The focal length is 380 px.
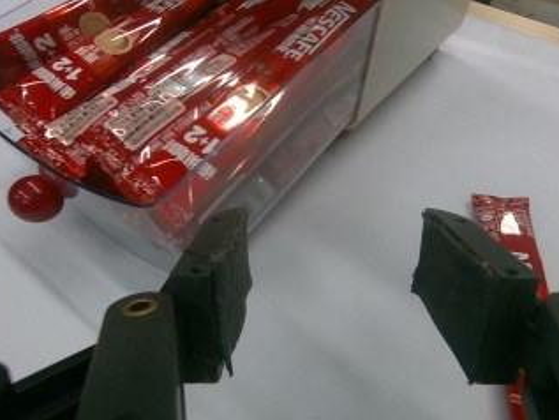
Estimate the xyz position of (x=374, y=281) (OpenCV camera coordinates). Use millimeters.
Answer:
(40, 30, 160)

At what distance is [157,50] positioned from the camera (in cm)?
17.4

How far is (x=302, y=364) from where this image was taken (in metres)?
0.138

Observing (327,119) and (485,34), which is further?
(485,34)

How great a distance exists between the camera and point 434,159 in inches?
8.24

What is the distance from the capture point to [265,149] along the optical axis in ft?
0.463

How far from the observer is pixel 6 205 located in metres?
0.181

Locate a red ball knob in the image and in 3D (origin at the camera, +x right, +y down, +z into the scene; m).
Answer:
[36, 198], at (-0.084, -0.004, 0.137)

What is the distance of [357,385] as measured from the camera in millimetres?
134

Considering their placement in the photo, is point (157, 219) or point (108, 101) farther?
point (108, 101)

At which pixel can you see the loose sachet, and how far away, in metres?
[508,223], 0.167 metres

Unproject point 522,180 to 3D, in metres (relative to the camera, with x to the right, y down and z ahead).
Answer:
(0.133, -0.016, 0.202)

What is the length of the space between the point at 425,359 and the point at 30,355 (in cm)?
14.2

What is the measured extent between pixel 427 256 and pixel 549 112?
0.221m

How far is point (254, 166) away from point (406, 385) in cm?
9.6

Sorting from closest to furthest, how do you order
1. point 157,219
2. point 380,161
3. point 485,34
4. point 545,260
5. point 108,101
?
point 157,219 → point 108,101 → point 545,260 → point 380,161 → point 485,34

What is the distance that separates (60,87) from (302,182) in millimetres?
111

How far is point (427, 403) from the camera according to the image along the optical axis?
0.130 metres

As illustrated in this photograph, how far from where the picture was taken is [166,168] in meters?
0.125
